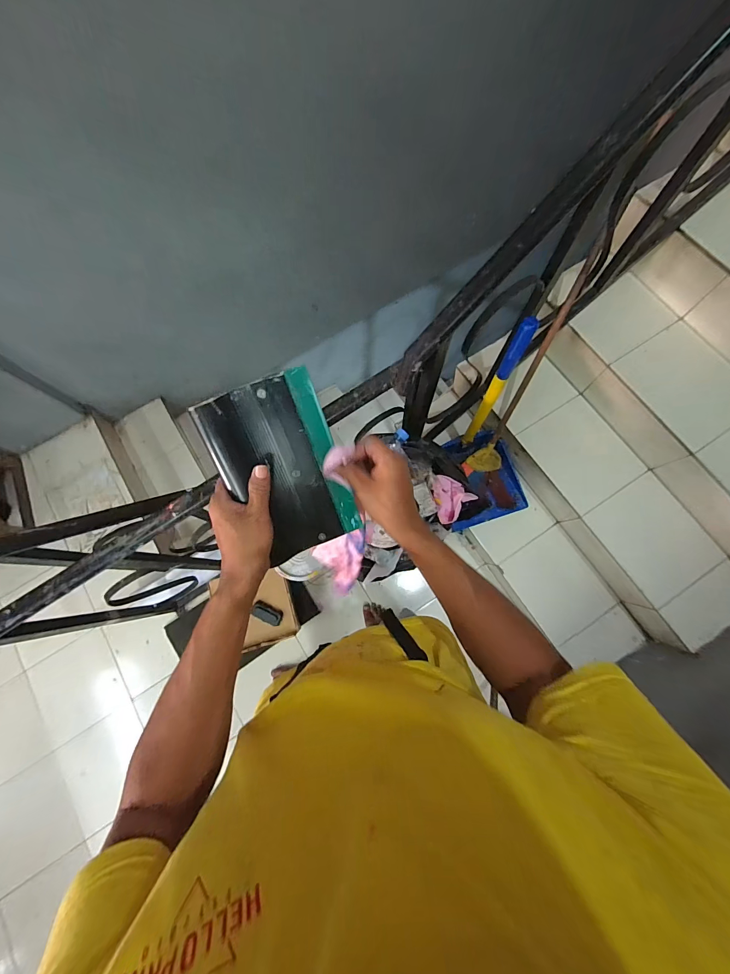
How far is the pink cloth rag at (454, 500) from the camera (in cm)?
89.5
